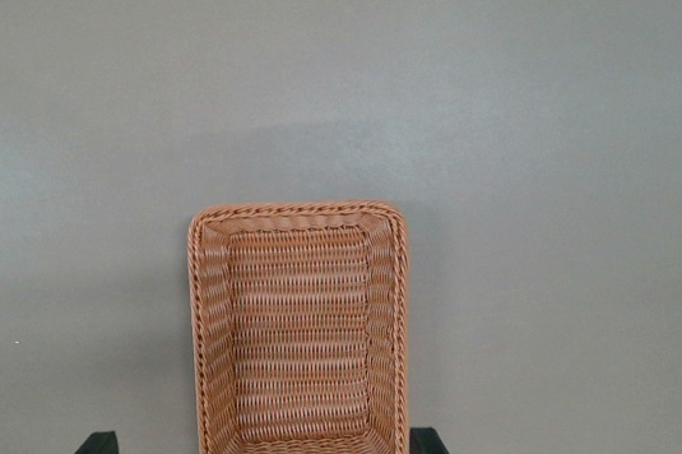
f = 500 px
**Question:** Estimate the distance from the fingertips to the basket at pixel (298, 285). In cm, please. Digits only.
**Answer:** 44.6

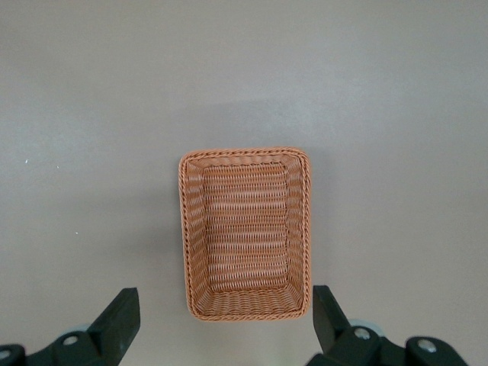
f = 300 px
**Question:** Estimate the distance from the fingertips to the basket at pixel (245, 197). In cm, please. Digits only.
**Answer:** 44.4

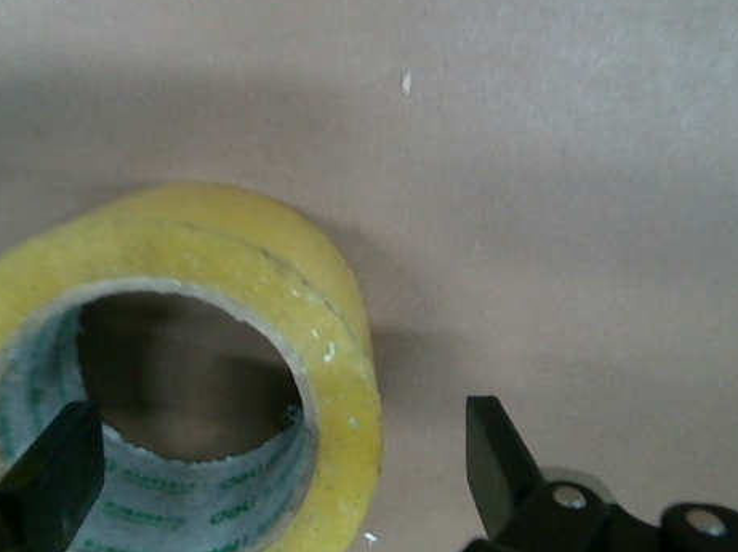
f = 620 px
**Question:** Estimate the distance from the fingertips to the tape. In cm, please. Digits only.
**Answer:** 2.2

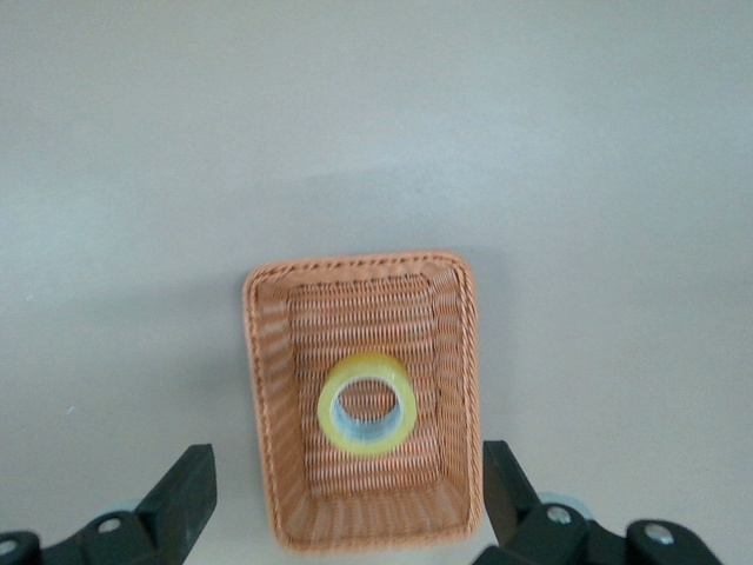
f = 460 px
**Question:** Estimate the distance from the fingertips to the tape. In cm, please. Digits only.
**Answer:** 38.7

